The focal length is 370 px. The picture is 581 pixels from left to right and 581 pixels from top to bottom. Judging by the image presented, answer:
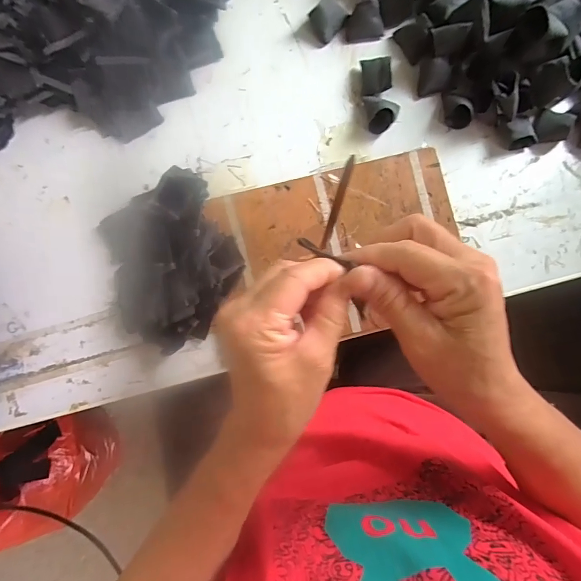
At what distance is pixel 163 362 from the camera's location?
1.316 feet

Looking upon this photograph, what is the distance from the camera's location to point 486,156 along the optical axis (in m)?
0.422

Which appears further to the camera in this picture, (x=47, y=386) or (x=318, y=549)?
(x=47, y=386)

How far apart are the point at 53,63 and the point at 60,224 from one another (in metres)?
0.168

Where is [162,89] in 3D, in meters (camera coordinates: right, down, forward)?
(-0.142, -0.224, 0.413)

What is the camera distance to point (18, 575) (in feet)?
3.616

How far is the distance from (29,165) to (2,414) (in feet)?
0.903

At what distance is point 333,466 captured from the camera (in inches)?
11.82

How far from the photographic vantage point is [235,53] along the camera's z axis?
43.0 centimetres

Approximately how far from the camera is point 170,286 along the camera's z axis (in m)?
0.368

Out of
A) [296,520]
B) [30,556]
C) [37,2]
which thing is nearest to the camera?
[296,520]

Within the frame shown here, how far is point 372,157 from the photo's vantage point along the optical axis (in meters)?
0.418

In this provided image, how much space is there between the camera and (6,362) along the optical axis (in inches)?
15.72

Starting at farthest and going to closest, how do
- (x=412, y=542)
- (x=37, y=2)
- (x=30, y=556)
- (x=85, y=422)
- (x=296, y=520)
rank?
(x=30, y=556) > (x=85, y=422) > (x=37, y=2) > (x=296, y=520) > (x=412, y=542)

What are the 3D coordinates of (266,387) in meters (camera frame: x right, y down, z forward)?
(-0.012, 0.049, 0.188)

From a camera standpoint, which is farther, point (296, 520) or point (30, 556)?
point (30, 556)

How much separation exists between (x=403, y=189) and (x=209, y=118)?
0.233 metres

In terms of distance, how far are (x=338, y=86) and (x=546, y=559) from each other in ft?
1.467

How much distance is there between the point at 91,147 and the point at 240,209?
186mm

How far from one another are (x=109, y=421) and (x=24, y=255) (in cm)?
87.0

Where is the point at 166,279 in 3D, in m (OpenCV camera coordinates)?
(-0.123, -0.011, 0.369)

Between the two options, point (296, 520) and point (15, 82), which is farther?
point (15, 82)

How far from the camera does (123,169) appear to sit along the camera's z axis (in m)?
0.415
